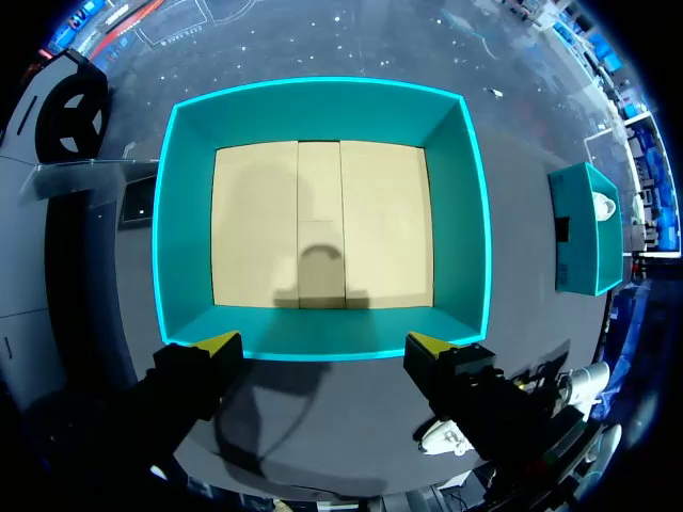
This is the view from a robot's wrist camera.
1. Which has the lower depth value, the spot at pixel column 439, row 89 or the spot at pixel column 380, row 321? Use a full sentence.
For the spot at pixel column 439, row 89 versus the spot at pixel column 380, row 321, closer to the camera is the spot at pixel column 380, row 321.
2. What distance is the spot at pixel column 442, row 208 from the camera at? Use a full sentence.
The distance between the camera and the spot at pixel column 442, row 208 comes out to 30.2 centimetres.
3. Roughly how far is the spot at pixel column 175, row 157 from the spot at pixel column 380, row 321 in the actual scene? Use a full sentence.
A string stretched from the spot at pixel column 175, row 157 to the spot at pixel column 380, row 321 would measure 33.8 centimetres.
